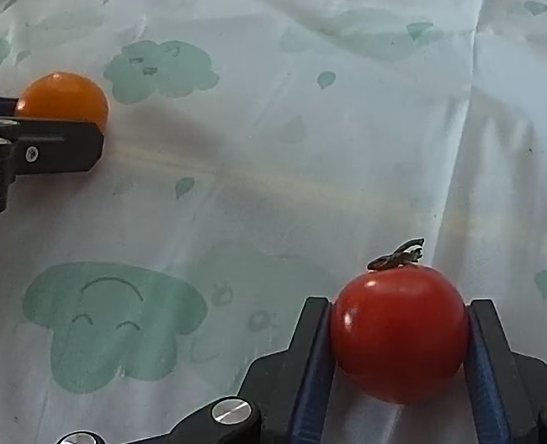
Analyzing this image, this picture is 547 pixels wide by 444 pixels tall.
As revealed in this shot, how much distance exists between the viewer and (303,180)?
166mm

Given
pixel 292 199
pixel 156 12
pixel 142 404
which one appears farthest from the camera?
pixel 156 12

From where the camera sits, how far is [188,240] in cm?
16.3

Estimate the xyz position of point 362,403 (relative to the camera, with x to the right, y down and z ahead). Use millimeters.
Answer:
(20, 44, 120)

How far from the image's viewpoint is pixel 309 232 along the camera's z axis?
153 millimetres

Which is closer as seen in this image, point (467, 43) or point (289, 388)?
point (289, 388)

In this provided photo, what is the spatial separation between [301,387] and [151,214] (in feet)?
0.33

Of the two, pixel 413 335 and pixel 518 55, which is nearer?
pixel 413 335

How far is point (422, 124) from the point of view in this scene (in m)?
0.17

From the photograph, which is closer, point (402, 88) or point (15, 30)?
point (402, 88)

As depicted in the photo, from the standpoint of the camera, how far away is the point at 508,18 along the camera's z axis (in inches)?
7.67

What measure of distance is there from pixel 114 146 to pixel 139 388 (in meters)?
0.10

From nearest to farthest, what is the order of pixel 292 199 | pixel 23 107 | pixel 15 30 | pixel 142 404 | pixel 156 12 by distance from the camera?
pixel 142 404, pixel 292 199, pixel 23 107, pixel 156 12, pixel 15 30

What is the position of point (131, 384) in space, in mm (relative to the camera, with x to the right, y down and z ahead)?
(-42, 45, 138)

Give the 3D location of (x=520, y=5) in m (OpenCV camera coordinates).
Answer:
(0.108, -0.098, 0.199)

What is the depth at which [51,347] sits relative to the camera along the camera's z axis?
0.497ft

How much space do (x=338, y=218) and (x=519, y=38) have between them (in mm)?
113

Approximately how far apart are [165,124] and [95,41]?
0.10m

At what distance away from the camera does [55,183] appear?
196 mm

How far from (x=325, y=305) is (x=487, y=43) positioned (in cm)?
13.7

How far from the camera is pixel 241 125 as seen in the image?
0.19 metres

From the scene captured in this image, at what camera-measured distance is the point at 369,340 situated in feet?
0.34

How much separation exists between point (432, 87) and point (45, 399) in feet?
0.55
